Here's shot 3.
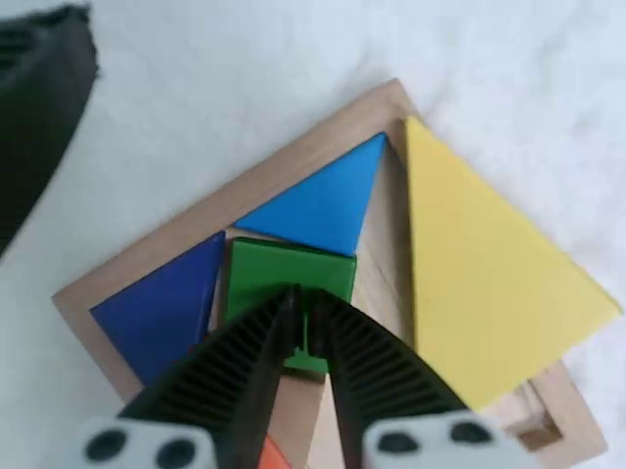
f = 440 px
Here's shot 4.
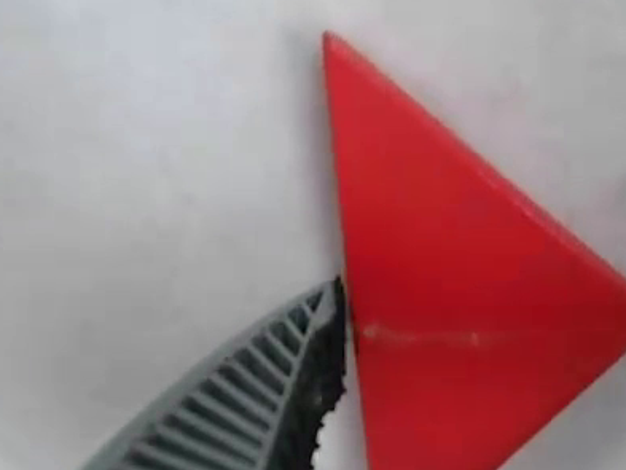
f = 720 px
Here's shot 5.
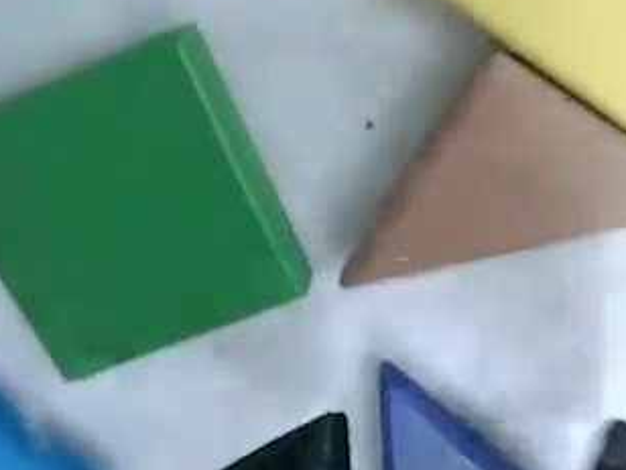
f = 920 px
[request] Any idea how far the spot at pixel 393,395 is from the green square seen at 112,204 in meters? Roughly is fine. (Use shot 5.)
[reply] Best guess: 0.04 m.
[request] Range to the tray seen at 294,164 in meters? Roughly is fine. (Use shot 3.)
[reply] 0.12 m.
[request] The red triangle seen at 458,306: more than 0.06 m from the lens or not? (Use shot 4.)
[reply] Yes
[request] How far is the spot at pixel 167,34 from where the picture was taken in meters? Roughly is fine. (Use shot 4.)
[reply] The depth is 0.10 m.
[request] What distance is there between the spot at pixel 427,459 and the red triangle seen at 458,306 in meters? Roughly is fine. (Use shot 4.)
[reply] Around 0.03 m, point to point.
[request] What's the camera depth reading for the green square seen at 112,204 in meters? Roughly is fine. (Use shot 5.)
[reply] The depth is 0.11 m.
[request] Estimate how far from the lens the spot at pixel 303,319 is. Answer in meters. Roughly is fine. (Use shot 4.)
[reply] Somewhere near 0.12 m.
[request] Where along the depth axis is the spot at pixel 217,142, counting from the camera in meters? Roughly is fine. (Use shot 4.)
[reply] Its depth is about 0.11 m.
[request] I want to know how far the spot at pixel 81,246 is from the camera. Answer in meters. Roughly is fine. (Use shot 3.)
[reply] 0.14 m or so.
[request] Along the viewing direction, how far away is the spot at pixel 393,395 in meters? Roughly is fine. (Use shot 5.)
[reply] Depth: 0.12 m.
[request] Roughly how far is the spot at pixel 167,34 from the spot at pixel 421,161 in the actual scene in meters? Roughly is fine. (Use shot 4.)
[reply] Around 0.04 m.
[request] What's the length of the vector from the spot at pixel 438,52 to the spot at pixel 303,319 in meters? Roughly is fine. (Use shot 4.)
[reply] About 0.05 m, straight-line.
